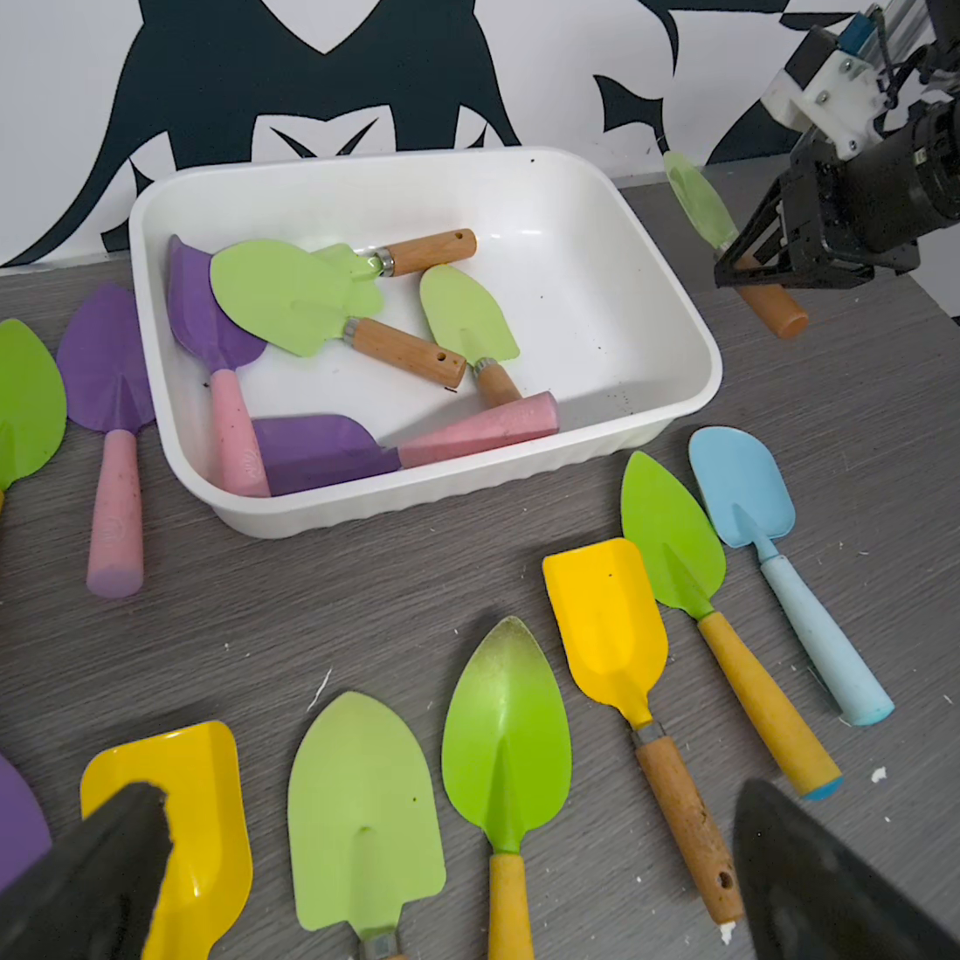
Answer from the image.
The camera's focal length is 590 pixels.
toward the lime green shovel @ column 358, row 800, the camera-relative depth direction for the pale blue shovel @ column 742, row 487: closer
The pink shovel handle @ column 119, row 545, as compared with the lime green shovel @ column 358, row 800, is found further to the left in the image.
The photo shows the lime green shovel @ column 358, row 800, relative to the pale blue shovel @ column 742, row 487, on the left.
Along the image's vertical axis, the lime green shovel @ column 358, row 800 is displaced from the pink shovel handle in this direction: down.
